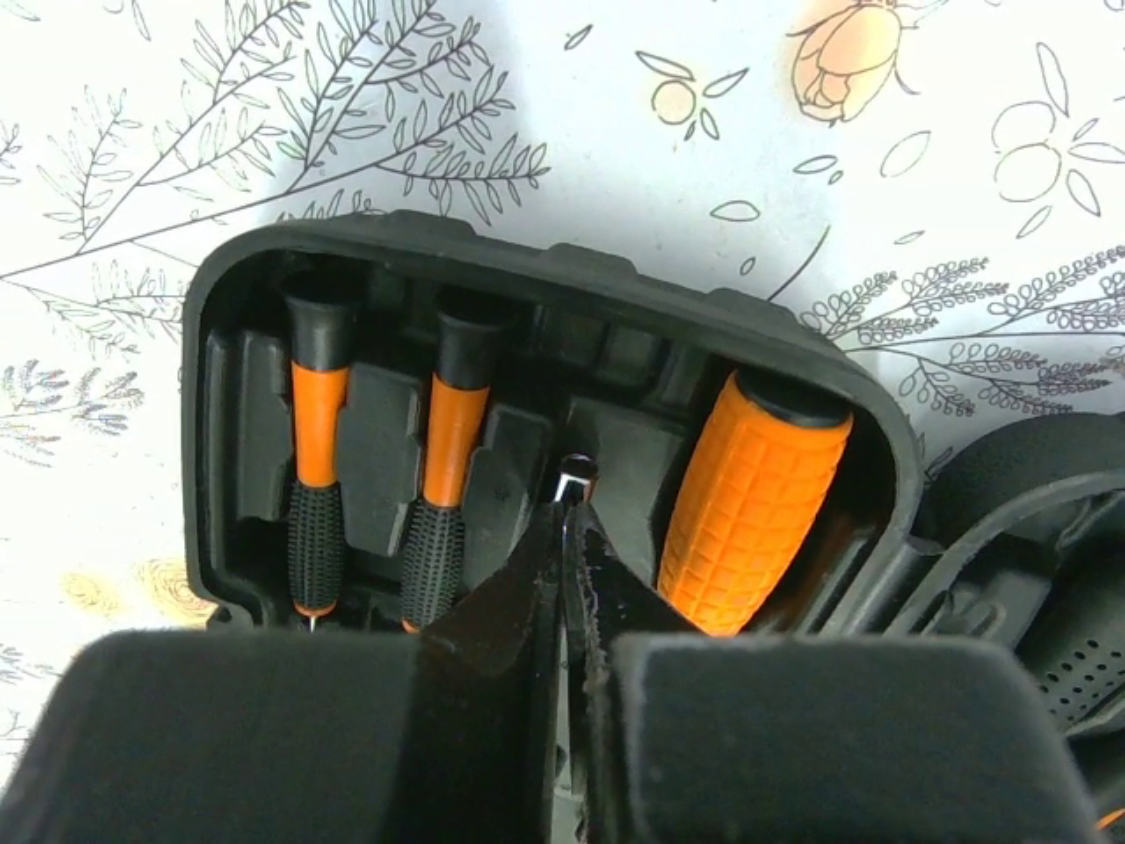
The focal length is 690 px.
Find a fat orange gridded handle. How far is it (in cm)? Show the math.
Pixel: (770, 443)
Endpoints: (684, 478), (807, 531)
Apparent span = √((807 - 684)² + (531 - 478)²) = 134 px
Real span ≈ 2.5 cm
Distance from the camera = focal length × real span / apparent span = 690 × 2.5 / 134 = 12.9 cm
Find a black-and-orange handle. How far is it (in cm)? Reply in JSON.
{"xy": [322, 308], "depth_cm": 12.8}
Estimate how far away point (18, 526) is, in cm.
22.3
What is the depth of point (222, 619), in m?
0.177
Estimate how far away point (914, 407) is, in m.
0.148
